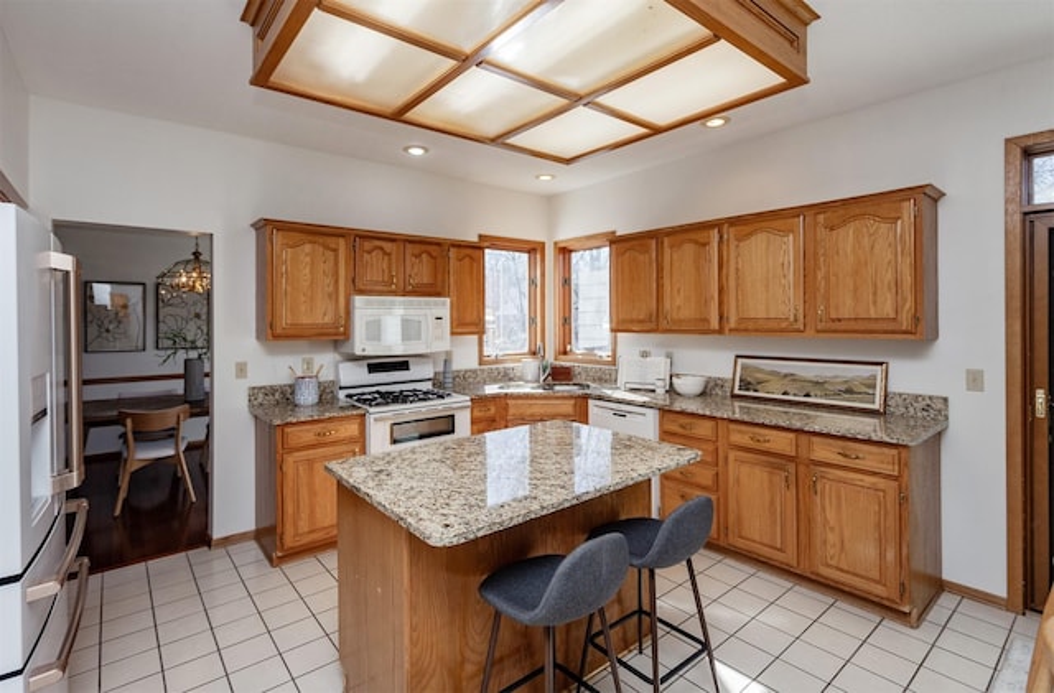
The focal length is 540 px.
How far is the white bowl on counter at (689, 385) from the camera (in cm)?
388.3
